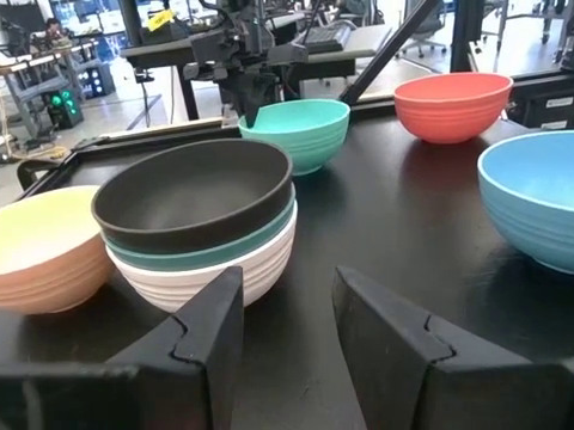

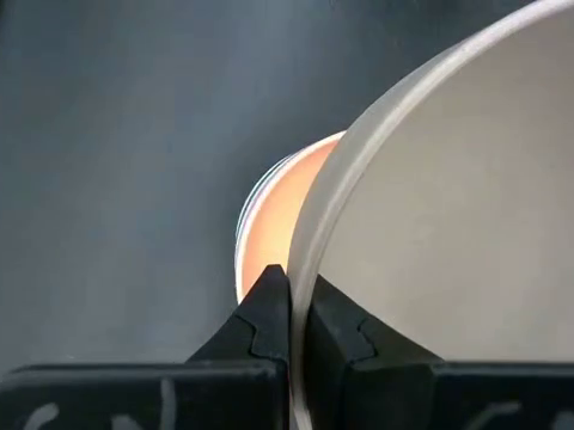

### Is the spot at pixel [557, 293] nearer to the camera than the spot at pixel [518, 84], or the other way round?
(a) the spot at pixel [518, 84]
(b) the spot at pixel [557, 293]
a

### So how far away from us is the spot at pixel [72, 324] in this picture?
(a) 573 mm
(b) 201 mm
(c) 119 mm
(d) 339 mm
d

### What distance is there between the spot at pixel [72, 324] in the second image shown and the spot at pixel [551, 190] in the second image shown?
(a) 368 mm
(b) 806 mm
a

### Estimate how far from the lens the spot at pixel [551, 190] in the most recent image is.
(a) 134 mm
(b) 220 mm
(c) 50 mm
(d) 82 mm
a

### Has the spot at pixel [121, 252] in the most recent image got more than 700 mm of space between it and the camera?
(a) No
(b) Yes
a

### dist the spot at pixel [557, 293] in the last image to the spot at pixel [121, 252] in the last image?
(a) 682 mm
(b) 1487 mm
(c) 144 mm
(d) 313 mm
d

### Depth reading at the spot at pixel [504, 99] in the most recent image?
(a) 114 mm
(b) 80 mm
a

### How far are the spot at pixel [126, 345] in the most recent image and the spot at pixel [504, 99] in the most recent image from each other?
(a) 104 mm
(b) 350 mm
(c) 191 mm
b

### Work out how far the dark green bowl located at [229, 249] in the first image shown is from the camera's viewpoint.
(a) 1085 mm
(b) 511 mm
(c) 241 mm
c

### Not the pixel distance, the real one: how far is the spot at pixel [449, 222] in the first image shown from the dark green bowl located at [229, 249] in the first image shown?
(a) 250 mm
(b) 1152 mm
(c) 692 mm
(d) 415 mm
a

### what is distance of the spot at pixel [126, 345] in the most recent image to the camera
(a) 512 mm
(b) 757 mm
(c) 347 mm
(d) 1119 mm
c

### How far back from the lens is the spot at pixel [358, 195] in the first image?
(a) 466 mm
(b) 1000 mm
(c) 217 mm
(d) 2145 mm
a

